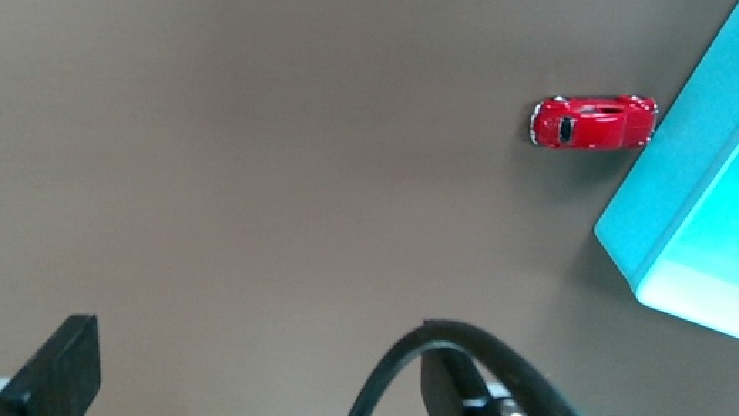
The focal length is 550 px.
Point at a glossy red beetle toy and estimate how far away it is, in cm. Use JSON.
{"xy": [621, 120], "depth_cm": 44.5}
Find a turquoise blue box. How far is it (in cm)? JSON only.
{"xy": [675, 227], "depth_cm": 40.9}
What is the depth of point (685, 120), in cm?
44.5
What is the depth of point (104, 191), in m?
0.507
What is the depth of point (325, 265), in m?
0.533
